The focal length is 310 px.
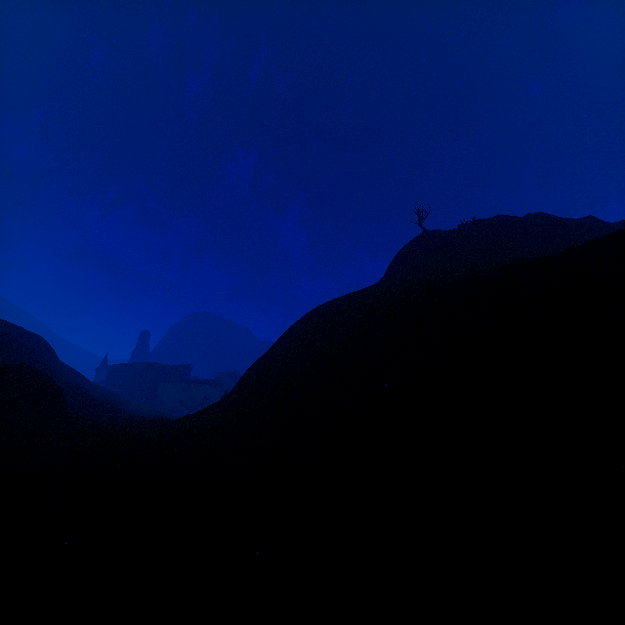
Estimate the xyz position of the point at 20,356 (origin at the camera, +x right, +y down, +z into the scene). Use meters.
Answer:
(-30.68, 4.66, 32.78)

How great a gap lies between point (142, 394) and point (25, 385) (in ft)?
195

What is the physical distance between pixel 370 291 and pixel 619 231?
48.9ft

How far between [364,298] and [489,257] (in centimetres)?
1231

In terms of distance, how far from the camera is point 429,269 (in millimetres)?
28031

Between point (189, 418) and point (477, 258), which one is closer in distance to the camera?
point (189, 418)

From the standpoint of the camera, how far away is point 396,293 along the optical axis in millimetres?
19297

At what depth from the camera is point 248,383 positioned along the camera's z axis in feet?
71.0

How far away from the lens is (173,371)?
78.8m

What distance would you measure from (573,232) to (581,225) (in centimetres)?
273

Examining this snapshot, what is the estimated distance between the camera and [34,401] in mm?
18578

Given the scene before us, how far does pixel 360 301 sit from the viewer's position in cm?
2262

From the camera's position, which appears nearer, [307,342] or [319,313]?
[307,342]

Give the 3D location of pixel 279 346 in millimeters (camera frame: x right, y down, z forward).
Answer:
(-2552, 2628, 24375)

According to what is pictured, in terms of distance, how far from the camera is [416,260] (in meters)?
31.1

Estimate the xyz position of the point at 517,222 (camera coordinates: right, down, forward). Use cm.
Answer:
(2013, -889, 3075)

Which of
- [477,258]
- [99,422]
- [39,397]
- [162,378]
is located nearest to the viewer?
[39,397]

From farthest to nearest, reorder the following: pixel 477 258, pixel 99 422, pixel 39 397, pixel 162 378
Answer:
pixel 162 378, pixel 477 258, pixel 99 422, pixel 39 397

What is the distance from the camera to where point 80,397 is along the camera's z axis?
31641 millimetres

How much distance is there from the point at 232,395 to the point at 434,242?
79.6 feet

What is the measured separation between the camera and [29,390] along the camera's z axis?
60.4 feet

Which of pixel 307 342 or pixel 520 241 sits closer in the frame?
pixel 307 342

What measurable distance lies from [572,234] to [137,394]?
82013 millimetres
